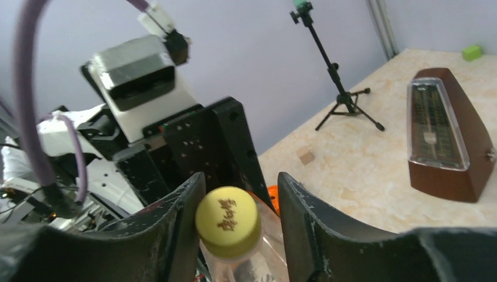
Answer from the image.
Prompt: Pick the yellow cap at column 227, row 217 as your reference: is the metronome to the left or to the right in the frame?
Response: Right.

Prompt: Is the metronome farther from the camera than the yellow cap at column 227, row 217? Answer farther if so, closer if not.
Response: Farther.

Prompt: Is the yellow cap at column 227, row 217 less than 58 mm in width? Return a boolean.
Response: True

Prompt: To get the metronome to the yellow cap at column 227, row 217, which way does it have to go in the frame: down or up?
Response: Down.

